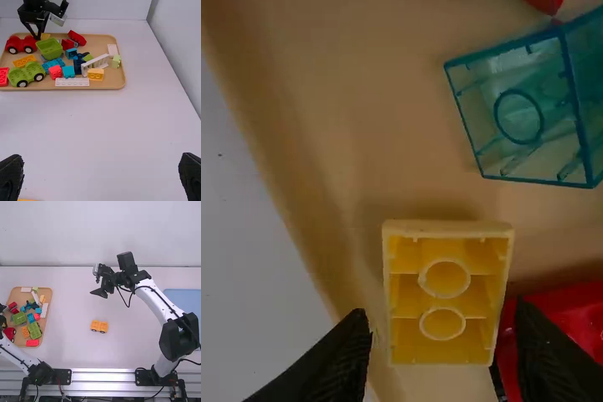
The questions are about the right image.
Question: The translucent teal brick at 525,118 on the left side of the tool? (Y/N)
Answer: N

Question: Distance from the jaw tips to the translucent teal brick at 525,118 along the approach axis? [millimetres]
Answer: 5 millimetres

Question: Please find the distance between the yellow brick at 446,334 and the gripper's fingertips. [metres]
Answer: 0.004 metres

